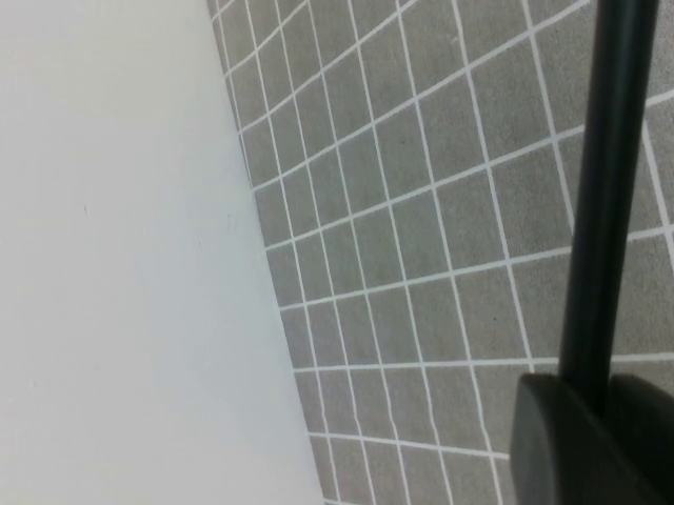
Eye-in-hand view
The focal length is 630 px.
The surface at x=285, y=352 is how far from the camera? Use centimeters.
47 centimeters

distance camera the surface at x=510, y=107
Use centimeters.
27 centimeters

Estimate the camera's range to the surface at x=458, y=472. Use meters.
0.34 meters

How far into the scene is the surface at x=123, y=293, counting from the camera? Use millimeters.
403 millimeters

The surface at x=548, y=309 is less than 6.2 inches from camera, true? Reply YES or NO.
NO

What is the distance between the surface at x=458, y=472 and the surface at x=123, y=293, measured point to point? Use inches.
9 inches

